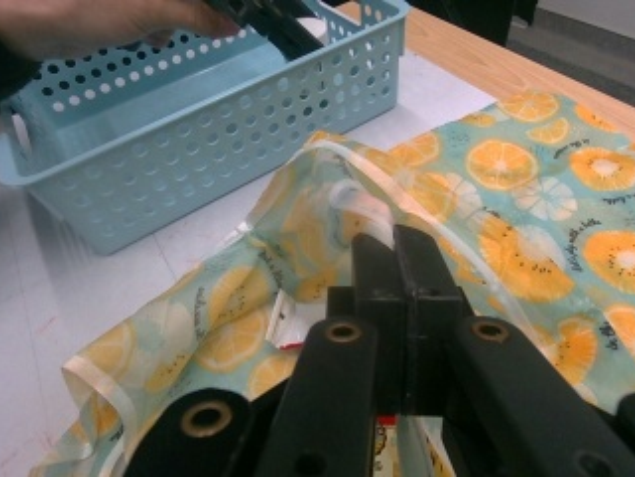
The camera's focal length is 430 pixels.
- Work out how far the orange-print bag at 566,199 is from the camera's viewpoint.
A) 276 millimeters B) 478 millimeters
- A) 276 millimeters
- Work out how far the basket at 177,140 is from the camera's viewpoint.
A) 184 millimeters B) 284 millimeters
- B) 284 millimeters
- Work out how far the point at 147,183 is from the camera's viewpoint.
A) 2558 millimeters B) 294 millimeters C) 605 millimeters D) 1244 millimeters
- B) 294 millimeters
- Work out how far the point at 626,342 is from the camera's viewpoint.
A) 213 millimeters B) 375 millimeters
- A) 213 millimeters
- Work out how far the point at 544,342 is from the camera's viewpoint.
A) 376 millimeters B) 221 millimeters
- B) 221 millimeters
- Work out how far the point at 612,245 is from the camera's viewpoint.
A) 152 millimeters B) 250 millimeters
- B) 250 millimeters
